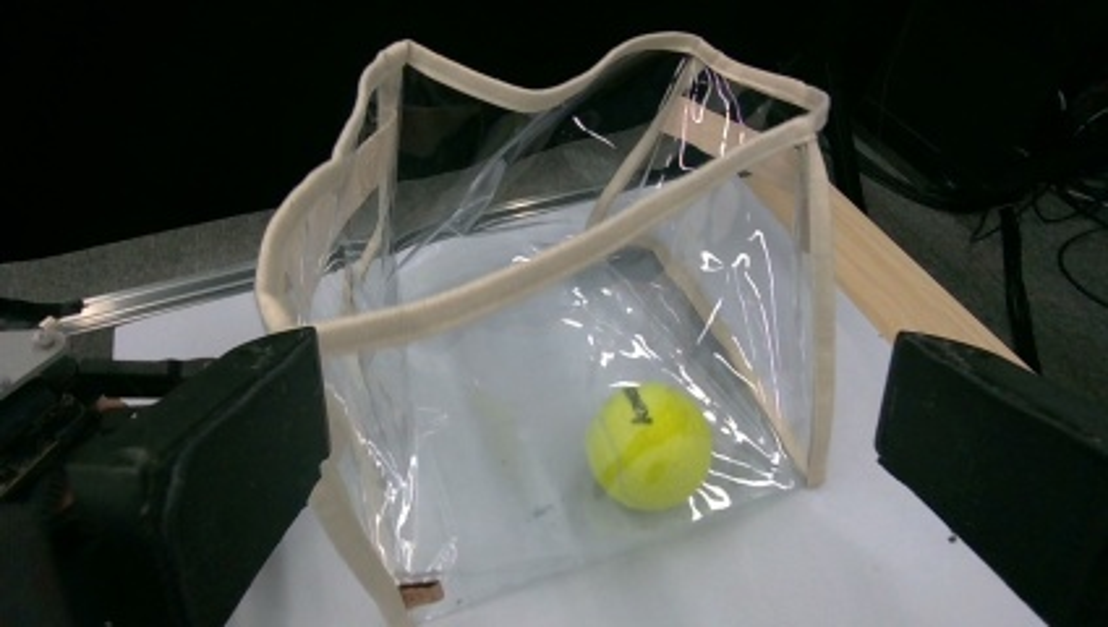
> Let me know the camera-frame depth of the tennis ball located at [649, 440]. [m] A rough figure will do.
Looks like 0.29 meters.
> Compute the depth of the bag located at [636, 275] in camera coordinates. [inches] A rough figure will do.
The camera is 17 inches from the bag located at [636, 275].
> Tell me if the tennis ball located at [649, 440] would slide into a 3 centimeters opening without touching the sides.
No
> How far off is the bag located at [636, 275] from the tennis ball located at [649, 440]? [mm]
About 169 millimeters, straight-line.
